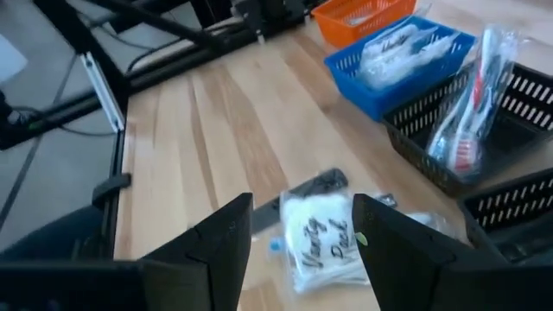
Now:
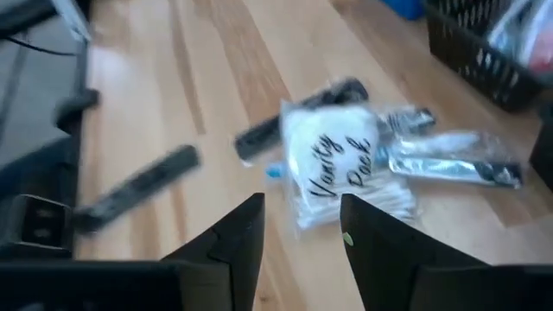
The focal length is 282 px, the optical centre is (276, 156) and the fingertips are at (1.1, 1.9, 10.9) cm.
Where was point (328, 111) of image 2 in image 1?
[315, 198]
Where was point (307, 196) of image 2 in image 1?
[300, 266]
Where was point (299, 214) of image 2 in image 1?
[294, 281]
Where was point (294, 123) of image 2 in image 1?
[290, 208]
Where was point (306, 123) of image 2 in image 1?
[299, 208]
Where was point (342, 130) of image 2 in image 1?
[326, 214]
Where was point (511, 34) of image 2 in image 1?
[445, 141]
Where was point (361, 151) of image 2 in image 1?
[341, 230]
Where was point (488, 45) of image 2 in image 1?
[427, 153]
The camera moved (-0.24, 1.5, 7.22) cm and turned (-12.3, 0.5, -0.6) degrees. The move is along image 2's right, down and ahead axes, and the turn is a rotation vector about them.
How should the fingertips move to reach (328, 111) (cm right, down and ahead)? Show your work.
Same point in image 1: (315, 198)
Lens distortion: small
Without the rotation = (315, 198) rotated by (12.3, -0.5, 0.6) degrees = (312, 138)
Disparity in y = 138 - 111 = 27 px
Pixels from centre = 138 - 156 = -18 px
Depth = (focal length * move down - pixels from centre * move ahead) / disparity = (282 * 1.5 - (-18) * 7.22) / 27 = (423 - (-129.96)) / 27 = 552.96 / 27 = 20.5 cm
Right of the camera = (x - centre x) * depth / focal length = (328 - 276) * 20.5 / 282 = 3.8 cm
Down from the camera = (y - centre y) * depth / focal length = (111 - 156) * 20.5 / 282 = -3.3 cm
From the fingertips = (right, down, depth) - fingertips = (3.8, -3.3, 20.5) - (1.1, 1.9, 10.9) = (2.7, -5.2, 9.6) cm
Between the fingers? no
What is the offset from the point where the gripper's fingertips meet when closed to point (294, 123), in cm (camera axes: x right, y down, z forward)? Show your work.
Same point in image 1: (290, 208)
Lens distortion: small
Without the rotation = (290, 208) rotated by (12.3, -0.5, 0.6) degrees = (287, 147)
Disparity in y = 147 - 123 = 24 px
Pixels from centre = 147 - 156 = -9 px
Depth = (focal length * move down - pixels from centre * move ahead) / disparity = (282 * 1.5 - (-9) * 7.22) / 24 = (423 - (-64.98)) / 24 = 487.98 / 24 = 20.3 cm
Right of the camera = (x - centre x) * depth / focal length = (294 - 276) * 20.3 / 282 = 1.3 cm
Down from the camera = (y - centre y) * depth / focal length = (123 - 156) * 20.3 / 282 = -2.4 cm
From the fingertips = (right, down, depth) - fingertips = (1.3, -2.4, 20.3) - (1.1, 1.9, 10.9) = (0.2, -4.3, 9.4) cm
Between the fingers? no
